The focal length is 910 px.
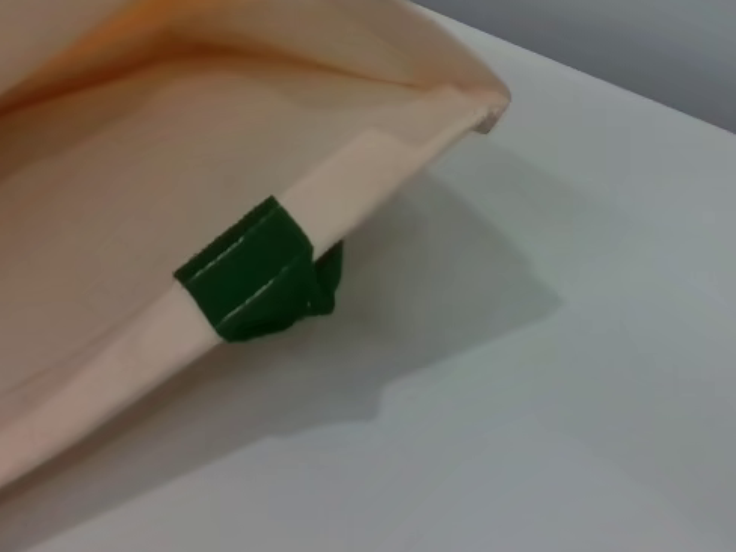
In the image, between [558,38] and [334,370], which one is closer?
[334,370]

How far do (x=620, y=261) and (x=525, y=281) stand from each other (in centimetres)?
3.8

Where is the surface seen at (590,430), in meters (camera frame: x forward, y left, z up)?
(0.301, -0.073, -0.051)

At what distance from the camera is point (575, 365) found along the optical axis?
1.051ft

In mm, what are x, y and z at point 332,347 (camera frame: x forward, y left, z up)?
(338, 13, -27)

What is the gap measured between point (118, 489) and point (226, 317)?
0.070 meters

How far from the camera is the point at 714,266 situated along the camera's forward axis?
0.347m

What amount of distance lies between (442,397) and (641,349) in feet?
0.238

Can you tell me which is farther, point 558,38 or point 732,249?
point 558,38

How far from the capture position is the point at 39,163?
0.385m

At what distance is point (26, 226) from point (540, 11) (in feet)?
0.942

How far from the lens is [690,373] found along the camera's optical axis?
313mm

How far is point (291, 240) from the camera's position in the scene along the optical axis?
0.964 ft

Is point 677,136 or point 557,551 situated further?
point 677,136

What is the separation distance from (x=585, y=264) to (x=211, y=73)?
178mm

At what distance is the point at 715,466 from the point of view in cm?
28.7

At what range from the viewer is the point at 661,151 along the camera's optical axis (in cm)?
40.0

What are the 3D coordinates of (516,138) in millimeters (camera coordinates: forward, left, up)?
(418, -68, 64)

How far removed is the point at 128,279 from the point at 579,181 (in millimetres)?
191

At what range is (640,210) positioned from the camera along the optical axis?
1.226ft

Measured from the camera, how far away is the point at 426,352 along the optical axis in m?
0.331
